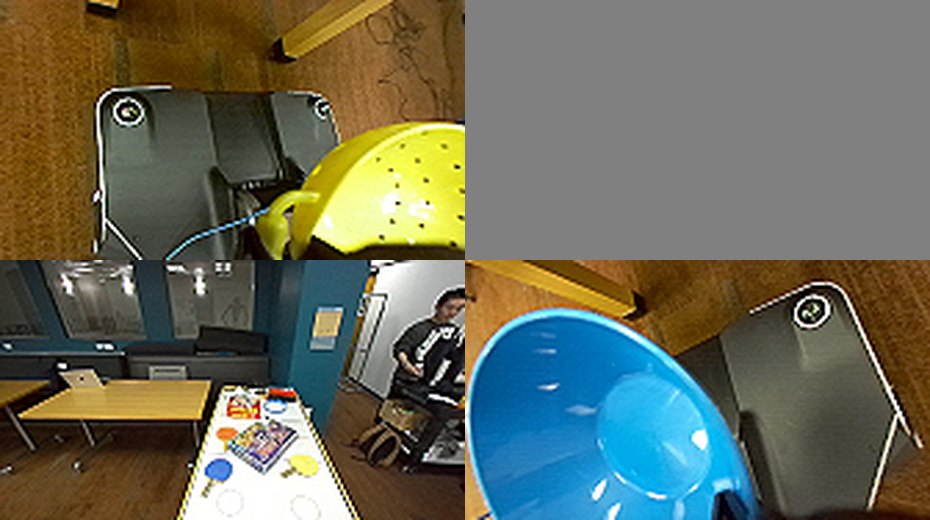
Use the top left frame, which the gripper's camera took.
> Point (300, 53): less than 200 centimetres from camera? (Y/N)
Y
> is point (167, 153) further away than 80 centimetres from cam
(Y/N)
N
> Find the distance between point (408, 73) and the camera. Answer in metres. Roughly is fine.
1.61 metres
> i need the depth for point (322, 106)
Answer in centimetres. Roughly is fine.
75 centimetres
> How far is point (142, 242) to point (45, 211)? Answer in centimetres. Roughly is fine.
37 centimetres
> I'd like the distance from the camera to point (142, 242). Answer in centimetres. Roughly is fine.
45 centimetres
